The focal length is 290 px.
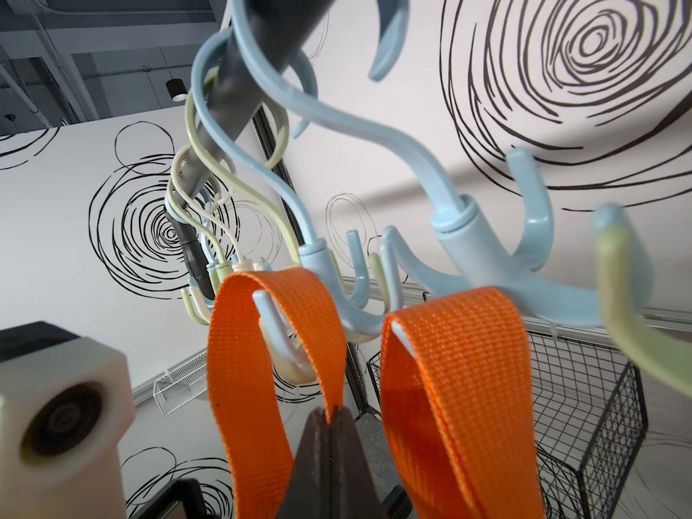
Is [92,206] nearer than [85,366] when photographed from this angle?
No

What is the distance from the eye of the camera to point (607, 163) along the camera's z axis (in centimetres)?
29.5

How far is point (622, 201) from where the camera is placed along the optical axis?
0.298m

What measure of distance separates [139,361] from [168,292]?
15.7 cm

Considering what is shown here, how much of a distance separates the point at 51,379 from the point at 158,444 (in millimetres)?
791

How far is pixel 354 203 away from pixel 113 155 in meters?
0.541

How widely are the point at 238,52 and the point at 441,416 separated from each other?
112 mm

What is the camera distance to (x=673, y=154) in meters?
0.261

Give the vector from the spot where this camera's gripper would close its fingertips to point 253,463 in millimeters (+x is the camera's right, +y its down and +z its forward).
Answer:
(-34, 30, 25)

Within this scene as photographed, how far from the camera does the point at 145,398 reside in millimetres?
630

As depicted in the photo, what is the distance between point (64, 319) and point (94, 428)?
69.6 cm

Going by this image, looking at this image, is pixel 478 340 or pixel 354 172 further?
pixel 354 172

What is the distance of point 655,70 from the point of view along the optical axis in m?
0.249

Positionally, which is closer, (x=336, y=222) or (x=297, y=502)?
(x=297, y=502)

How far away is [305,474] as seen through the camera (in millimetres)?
67

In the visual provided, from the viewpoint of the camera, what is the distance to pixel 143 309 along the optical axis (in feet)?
2.110

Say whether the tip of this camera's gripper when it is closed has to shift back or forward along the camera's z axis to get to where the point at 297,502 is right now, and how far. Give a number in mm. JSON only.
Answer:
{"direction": "back", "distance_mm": 35}

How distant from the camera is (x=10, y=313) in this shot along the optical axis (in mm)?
522

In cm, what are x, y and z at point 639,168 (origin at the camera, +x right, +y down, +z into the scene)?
(26.6, -7.8, 28.0)

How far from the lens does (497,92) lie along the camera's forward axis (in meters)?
0.339

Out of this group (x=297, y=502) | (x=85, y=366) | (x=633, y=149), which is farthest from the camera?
(x=633, y=149)

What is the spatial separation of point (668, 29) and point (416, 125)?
9.69 inches

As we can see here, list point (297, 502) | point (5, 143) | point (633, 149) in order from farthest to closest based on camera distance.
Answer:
point (5, 143) > point (633, 149) > point (297, 502)

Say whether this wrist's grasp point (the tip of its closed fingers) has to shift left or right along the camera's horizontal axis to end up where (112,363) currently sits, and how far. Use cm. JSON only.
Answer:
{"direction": "left", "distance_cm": 7.1}

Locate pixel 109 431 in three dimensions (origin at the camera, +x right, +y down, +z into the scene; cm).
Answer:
(-7.9, 5.4, 9.2)

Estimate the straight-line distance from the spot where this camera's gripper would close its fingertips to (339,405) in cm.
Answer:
0.9

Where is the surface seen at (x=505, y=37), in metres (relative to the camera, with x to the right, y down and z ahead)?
(0.166, -0.216, 0.312)
